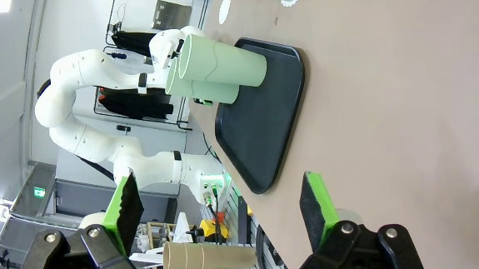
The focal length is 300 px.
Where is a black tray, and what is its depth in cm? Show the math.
Pixel: (254, 126)
Opposite edges: (240, 174), (275, 43)
Apparent size = √((275 − 240)² + (174 − 43)²) = 136 px
Physical size ≈ 26.6 cm
Depth = focal length × physical size / apparent size = 300 × 26.6 / 136 = 58.7 cm
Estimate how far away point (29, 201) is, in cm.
367.3
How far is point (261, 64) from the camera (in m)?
0.578
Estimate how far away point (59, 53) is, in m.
3.830
